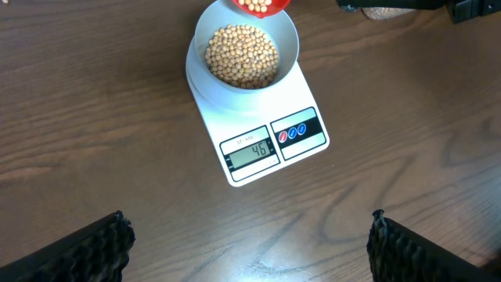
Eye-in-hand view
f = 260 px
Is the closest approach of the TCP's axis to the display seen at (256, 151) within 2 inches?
No.
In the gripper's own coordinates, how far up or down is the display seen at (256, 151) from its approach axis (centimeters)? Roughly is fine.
down: 9
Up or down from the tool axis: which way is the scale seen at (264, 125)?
down
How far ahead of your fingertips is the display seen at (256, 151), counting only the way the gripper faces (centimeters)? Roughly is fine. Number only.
23
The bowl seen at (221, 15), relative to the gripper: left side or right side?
left
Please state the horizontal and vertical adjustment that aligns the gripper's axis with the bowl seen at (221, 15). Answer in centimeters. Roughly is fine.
left: 4; up: 7
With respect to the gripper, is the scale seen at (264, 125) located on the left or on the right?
right
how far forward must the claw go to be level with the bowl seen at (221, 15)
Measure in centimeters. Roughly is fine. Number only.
27
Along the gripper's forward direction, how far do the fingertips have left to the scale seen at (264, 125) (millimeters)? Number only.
244
